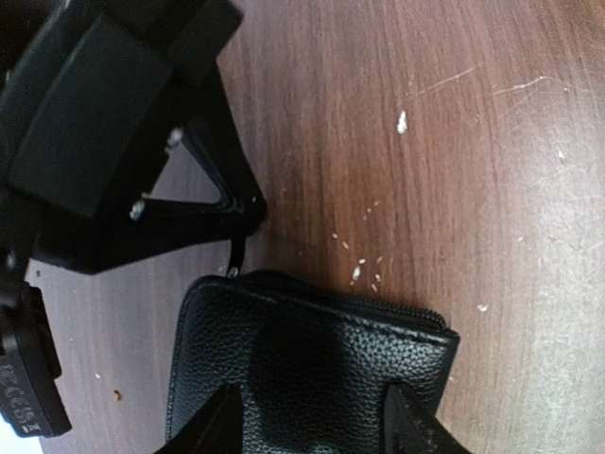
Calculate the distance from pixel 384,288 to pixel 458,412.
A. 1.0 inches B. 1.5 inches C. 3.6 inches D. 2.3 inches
D. 2.3 inches
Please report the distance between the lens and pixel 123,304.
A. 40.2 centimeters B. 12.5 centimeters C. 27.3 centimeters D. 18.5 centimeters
D. 18.5 centimeters
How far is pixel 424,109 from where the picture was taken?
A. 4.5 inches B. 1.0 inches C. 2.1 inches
A. 4.5 inches
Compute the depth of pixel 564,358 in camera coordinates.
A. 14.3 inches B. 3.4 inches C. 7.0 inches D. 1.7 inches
B. 3.4 inches
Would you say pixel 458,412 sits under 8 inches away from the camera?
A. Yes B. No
A. Yes
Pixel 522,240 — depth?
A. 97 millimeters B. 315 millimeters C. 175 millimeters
A. 97 millimeters
